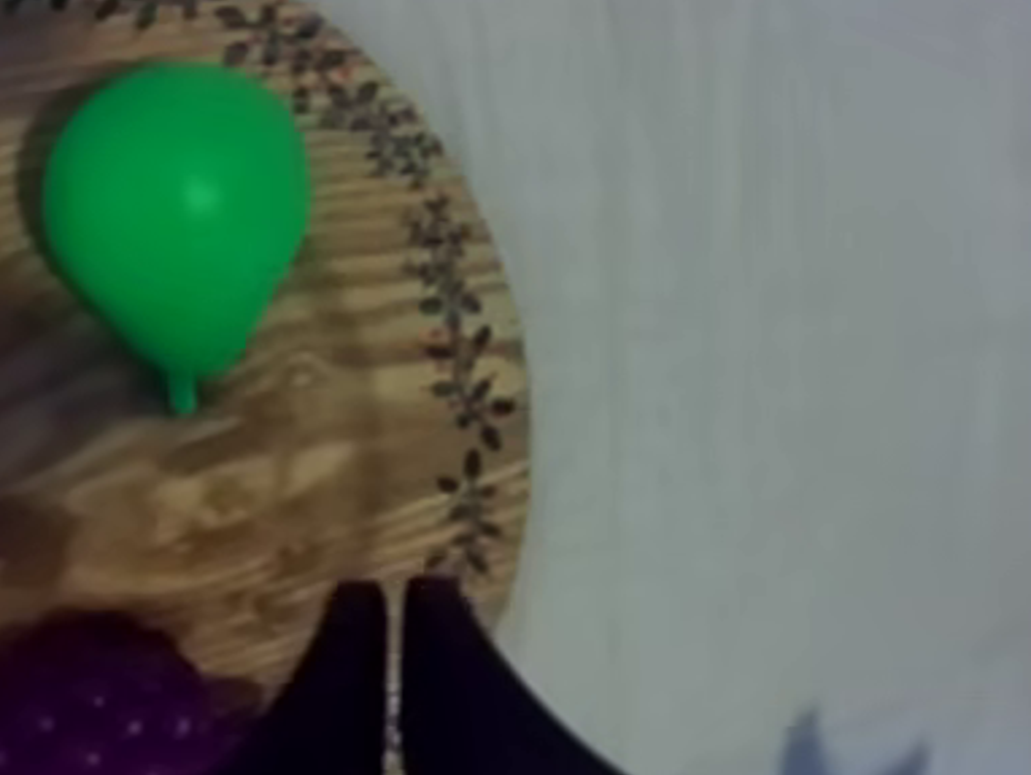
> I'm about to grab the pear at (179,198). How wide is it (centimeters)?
I'd say 6.8 centimeters.
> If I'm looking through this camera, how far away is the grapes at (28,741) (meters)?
Somewhere near 0.266 meters.
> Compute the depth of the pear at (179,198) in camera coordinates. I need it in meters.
0.240 meters.
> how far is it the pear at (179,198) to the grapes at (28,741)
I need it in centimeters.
approx 15.1 centimeters
